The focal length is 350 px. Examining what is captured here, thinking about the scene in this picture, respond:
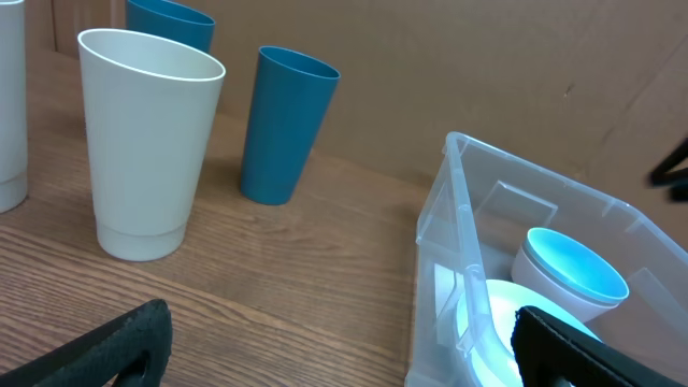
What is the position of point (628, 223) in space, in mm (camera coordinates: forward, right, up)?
(445, 364, -37)

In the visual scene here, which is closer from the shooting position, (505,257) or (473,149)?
(473,149)

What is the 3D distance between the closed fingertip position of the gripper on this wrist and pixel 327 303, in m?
0.238

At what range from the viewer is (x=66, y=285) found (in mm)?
251

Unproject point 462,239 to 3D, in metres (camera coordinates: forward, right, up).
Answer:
(0.233, 0.078, -0.030)

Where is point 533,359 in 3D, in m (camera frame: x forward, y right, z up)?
(0.086, 0.047, -0.041)

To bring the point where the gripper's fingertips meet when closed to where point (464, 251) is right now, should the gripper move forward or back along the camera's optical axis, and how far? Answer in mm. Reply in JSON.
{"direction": "forward", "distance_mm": 125}

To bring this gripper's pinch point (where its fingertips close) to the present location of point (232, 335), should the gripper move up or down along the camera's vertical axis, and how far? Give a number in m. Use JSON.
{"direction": "down", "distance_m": 0.073}

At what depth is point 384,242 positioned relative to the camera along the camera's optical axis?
1.438 ft

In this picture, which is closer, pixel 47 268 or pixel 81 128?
pixel 47 268

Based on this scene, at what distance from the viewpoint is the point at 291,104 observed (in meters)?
0.351

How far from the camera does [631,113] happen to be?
1.770 ft

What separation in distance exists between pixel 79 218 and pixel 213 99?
0.588 feet

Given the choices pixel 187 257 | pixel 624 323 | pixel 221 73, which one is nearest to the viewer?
pixel 221 73

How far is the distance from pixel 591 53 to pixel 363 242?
0.437 meters

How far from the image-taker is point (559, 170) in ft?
1.949

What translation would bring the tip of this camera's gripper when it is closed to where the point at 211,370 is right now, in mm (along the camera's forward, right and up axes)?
(140, -90, -86)

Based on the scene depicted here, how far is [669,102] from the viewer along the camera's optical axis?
52.7cm

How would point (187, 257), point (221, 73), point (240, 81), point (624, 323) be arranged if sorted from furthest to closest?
point (240, 81) → point (624, 323) → point (187, 257) → point (221, 73)

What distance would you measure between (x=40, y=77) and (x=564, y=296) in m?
0.743

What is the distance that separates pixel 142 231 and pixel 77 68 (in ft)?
1.536

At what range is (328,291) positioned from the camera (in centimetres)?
33.4

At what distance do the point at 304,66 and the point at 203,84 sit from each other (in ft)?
0.671

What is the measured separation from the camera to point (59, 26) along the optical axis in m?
0.580

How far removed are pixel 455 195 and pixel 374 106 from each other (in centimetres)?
31.9

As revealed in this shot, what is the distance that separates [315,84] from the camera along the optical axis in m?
0.342
